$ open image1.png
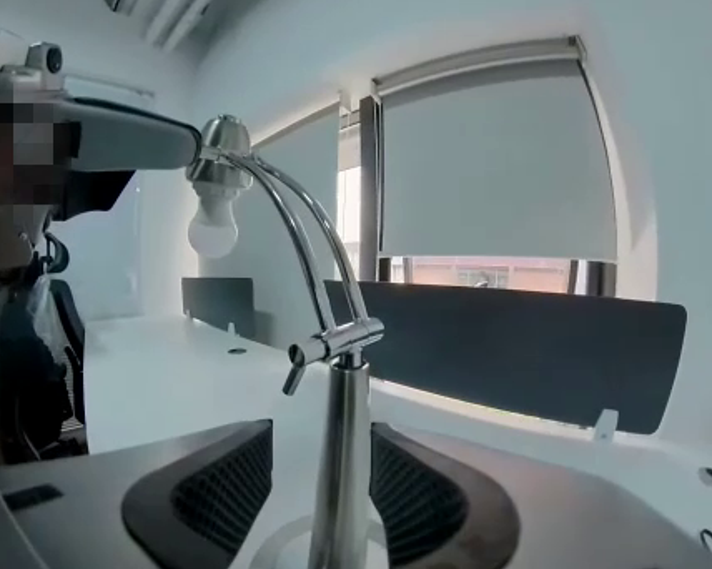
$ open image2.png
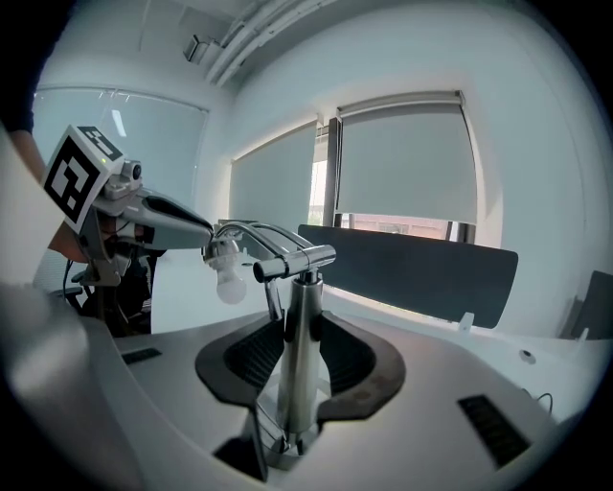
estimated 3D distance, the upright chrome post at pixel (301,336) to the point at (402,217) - 0.70 m
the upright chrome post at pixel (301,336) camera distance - 0.09 m
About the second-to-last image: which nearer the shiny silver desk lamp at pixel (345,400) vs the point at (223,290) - the shiny silver desk lamp at pixel (345,400)
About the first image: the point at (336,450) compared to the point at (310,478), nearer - the point at (336,450)
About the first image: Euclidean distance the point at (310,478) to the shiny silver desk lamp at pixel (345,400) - 0.26 m
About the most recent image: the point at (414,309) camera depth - 0.37 m
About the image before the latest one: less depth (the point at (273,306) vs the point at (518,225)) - the point at (518,225)
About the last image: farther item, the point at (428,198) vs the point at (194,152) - the point at (194,152)
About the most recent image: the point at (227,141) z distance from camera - 1.34 m
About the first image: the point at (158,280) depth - 1.39 m
